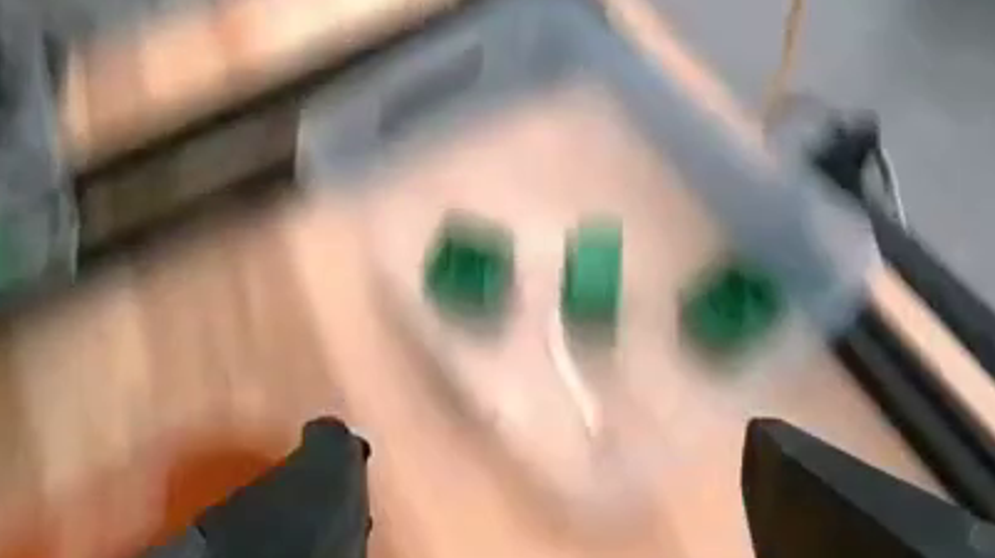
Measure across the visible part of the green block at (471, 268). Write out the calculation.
Actual span ≈ 3.9 cm
Edge pixels: (427, 257), (512, 278)
Span in pixels = √((512 − 427)² + (278 − 257)²) = 88 px
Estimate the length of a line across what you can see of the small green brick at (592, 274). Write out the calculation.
Actual span ≈ 4.8 cm
Edge pixels: (587, 329), (598, 223)
Span in pixels = √((598 − 587)² + (329 − 223)²) = 107 px
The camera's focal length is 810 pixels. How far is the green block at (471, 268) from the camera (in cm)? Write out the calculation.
Distance from the camera = focal length × actual span / span in pixels = 810 × 3.9 / 88 = 35.9 cm
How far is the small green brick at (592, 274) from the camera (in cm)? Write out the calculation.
Distance from the camera = focal length × actual span / span in pixels = 810 × 4.8 / 107 = 36.3 cm
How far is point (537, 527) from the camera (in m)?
0.319
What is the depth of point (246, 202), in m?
0.423
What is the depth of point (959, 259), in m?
1.326
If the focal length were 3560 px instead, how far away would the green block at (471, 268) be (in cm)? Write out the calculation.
Distance from the camera = focal length × actual span / span in pixels = 3560 × 3.9 / 88 = 157.8 cm
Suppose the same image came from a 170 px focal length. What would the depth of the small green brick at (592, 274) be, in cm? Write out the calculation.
Distance from the camera = focal length × actual span / span in pixels = 170 × 4.8 / 107 = 7.6 cm
